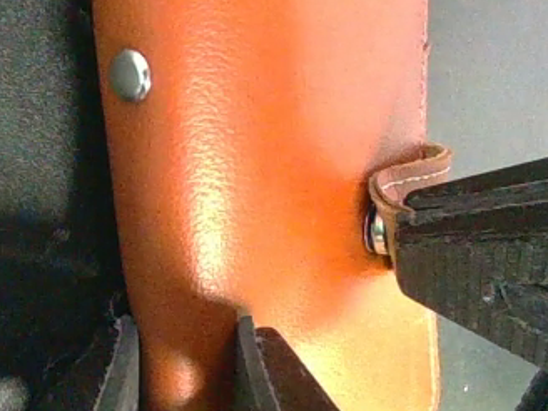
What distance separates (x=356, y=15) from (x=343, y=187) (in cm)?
2.9

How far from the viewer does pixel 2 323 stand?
3.22 inches

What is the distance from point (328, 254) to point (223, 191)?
3.0 cm

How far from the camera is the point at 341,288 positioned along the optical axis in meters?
0.12

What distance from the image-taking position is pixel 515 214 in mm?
106

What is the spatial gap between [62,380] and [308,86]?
0.06 m

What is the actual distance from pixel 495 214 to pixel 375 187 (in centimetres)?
2.1

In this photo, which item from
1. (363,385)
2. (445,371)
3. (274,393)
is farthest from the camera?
(445,371)

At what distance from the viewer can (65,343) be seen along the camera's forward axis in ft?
0.30

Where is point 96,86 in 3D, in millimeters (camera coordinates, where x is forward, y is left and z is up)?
(88, 25, 16)

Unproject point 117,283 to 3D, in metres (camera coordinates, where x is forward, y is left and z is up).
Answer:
(0.097, 0.023, -0.011)

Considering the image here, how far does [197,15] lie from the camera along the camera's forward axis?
0.08m

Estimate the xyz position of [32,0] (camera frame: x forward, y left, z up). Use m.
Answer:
(0.078, 0.030, 0.026)

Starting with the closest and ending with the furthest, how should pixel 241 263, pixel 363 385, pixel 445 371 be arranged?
1. pixel 241 263
2. pixel 363 385
3. pixel 445 371

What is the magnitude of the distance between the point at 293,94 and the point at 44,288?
0.147ft

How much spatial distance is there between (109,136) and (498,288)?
6.9 centimetres

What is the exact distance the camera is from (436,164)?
0.13 metres

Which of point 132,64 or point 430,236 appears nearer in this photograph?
point 132,64

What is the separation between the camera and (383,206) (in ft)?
0.39

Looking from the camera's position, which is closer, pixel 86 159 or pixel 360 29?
pixel 86 159

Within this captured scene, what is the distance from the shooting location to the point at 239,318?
9.6 cm

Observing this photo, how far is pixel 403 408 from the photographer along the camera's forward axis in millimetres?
145

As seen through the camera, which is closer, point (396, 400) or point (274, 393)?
point (274, 393)
